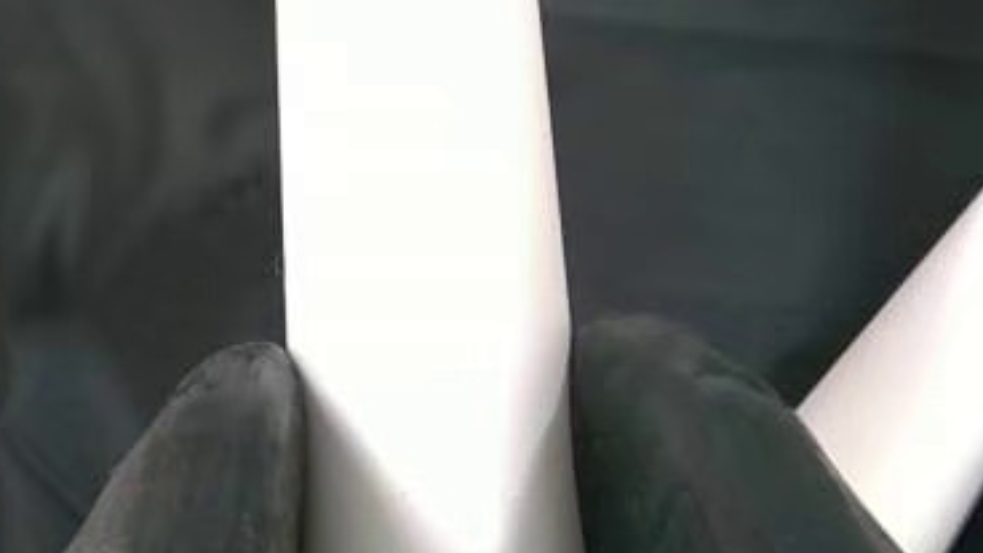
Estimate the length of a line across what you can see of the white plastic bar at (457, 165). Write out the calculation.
Physical size ≈ 2.4 cm
Edges: (283, 173), (552, 161)
Size in pixels = sqrt((552 - 283)^2 + (173 - 161)^2) = 269 px
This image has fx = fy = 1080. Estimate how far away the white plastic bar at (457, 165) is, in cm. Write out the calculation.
Depth = focal length * physical size / size in pixels = 1080 * 2.4 / 269 = 9.6 cm
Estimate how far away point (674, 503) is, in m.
0.069
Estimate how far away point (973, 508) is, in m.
0.180
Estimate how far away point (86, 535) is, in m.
0.070
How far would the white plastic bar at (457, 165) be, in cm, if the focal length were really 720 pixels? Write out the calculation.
Depth = focal length * physical size / size in pixels = 720 * 2.4 / 269 = 6.4 cm
